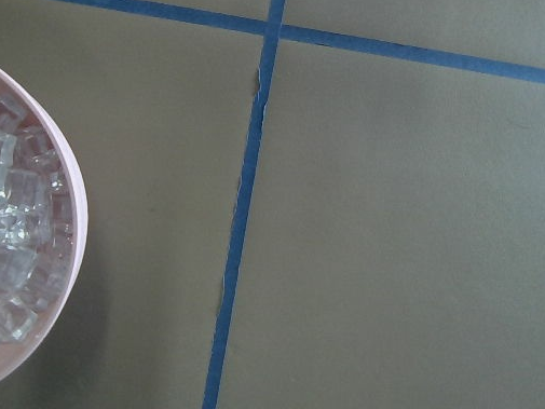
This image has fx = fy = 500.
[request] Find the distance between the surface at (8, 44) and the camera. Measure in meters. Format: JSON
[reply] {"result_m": 0.336}
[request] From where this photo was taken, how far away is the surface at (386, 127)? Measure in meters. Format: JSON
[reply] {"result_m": 0.353}
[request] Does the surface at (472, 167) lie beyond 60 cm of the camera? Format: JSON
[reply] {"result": false}
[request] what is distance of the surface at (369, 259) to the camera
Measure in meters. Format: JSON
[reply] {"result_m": 0.361}
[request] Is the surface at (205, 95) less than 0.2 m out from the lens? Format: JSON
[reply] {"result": false}
